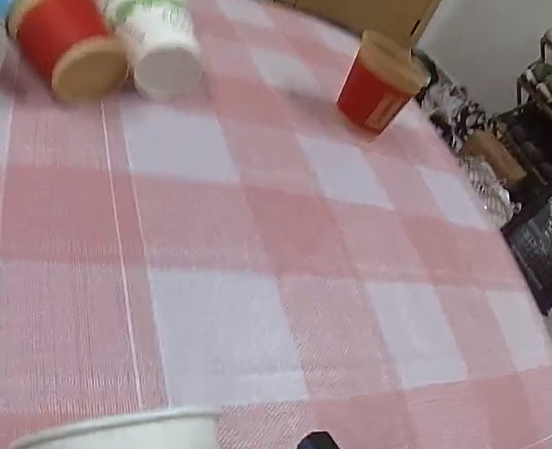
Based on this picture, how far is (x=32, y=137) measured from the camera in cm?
27.4

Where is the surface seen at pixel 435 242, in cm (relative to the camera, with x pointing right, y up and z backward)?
(14.3, -1.1, -41.3)

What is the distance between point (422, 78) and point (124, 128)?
11.64 inches

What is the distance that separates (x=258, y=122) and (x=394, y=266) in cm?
16.0

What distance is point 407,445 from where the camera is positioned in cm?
25.3

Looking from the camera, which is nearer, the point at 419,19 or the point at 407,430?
the point at 407,430

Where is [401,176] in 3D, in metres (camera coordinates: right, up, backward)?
(0.124, 0.049, -0.462)

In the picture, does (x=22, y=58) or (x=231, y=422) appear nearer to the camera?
(x=231, y=422)

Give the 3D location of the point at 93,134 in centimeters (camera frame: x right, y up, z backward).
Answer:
(-11.7, 6.3, -30.1)

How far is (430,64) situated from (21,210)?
9.149 feet

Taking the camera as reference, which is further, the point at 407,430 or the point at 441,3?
the point at 441,3

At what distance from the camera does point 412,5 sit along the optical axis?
8.590ft

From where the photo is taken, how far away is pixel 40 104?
0.300 metres

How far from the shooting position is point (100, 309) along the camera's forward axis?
0.217 meters

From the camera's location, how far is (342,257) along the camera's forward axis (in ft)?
1.087

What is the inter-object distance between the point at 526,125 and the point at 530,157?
0.643 feet

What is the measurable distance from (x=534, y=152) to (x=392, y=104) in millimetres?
1645

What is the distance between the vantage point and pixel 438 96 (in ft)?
7.544

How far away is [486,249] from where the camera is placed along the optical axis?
46.1cm

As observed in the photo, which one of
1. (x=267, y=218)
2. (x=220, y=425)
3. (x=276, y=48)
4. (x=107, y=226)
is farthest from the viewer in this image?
(x=276, y=48)

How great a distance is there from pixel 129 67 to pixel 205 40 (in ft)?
0.584

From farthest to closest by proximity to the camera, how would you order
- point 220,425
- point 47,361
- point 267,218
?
point 267,218
point 220,425
point 47,361

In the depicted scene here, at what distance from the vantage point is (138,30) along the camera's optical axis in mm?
333
